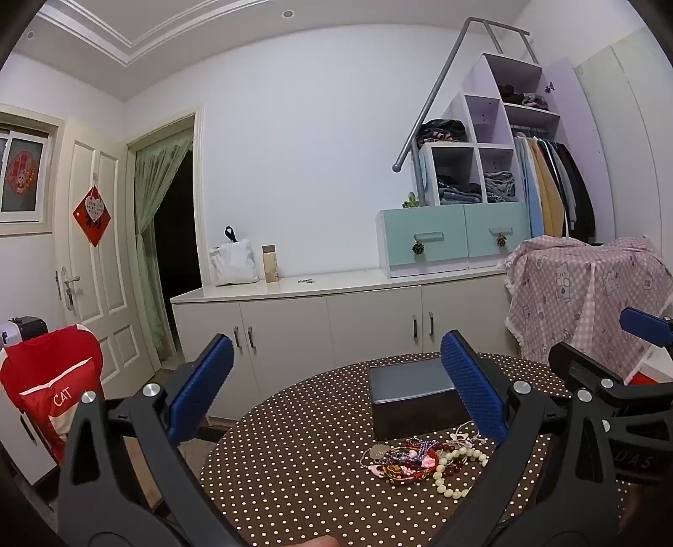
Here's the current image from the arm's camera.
Estimate depth: the surface at (x=241, y=160).
Options: 28 in | 14 in | 57 in | 116 in
57 in
Can you tell if the jewelry at (x=417, y=461) is more than 20 in away from the camera?
Options: No | Yes
No
How far is the box at (x=414, y=400) from me, looking through this camera?
Options: 36 in | 6 in | 19 in | 10 in
10 in
From where this photo was taken, how far away is the surface at (x=249, y=112)?
Options: 81 in | 56 in | 116 in | 167 in
56 in
What's the distance from my viewpoint to the surface at (x=469, y=257)?
Options: 102 in | 65 in | 161 in | 41 in
41 in
